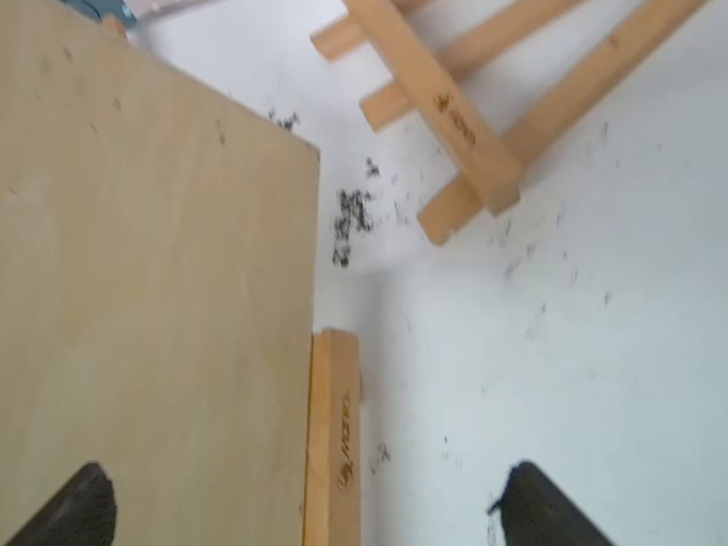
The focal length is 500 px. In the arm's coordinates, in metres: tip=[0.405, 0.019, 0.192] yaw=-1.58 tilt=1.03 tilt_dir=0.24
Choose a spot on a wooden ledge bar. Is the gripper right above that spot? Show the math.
Wooden ledge bar: pixel (336, 498)
Going straight down, the gripper lands at: (446, 501)
Error right in the picture ≈ -0.037 m
Error up in the picture ≈ 0.001 m
Picture right, in the arm's axes = (cos(yaw), sin(yaw)) = (cos(-1.58), sin(-1.58)) = (-0.009, -1.000)
Picture up, in the arm's axes = (-sin(yaw), cos(yaw)) = (1.000, -0.009)
Move = error right · picture right + error up · picture up = -0.037 · (-0.009, -1.000) + 0.001 · (1.000, -0.009) = (0.001, 0.037) m
Goal = tip + move = (0.405, 0.019) + (0.001, 0.037) = (0.406, 0.056) m
Distance to move = √(0.001² + 0.037²) = 0.037 m
Lined up (within 0.02 m)? 0.037 ≥ 0.02, so no
